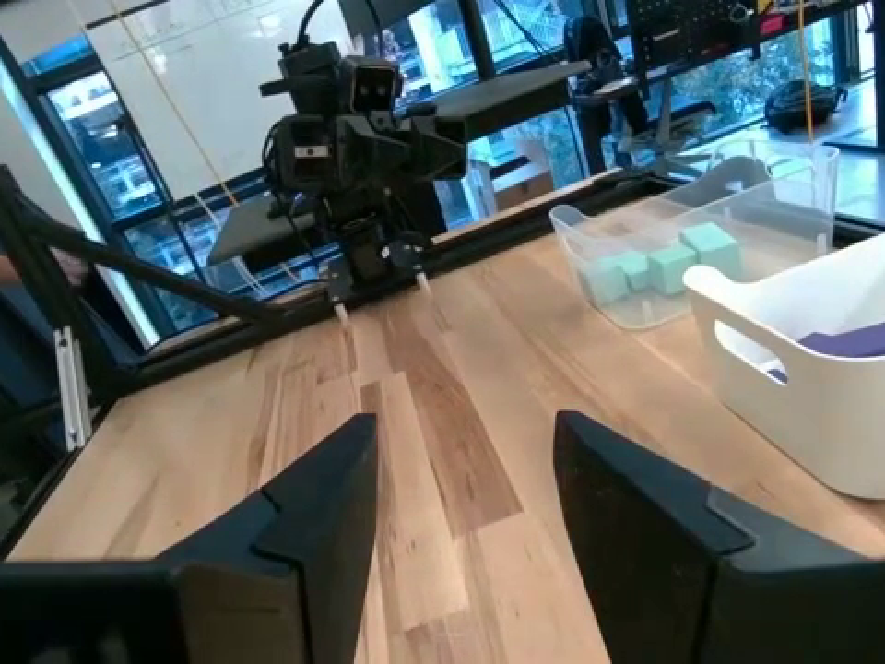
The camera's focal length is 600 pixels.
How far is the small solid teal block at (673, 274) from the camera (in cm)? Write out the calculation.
Physical size ≈ 3.8 cm
Endpoints: (671, 246), (675, 294)
Size in the image = √((675 - 671)² + (294 - 246)²) = 48 px
Distance from the camera = focal length × physical size / size in the image = 600 × 3.8 / 48 = 47.5 cm
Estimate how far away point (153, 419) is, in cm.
64.9
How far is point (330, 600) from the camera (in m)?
0.071
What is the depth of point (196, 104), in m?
3.016
